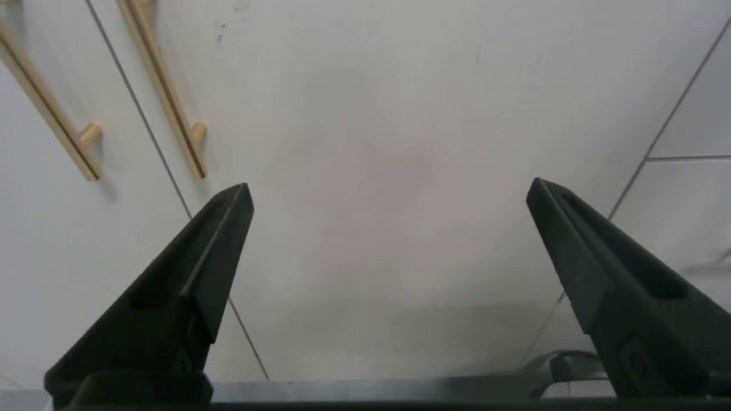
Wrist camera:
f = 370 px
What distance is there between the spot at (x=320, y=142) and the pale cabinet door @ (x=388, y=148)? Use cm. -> 5.2 cm
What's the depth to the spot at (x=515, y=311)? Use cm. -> 48.0 cm
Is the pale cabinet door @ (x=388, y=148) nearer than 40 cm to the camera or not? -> yep
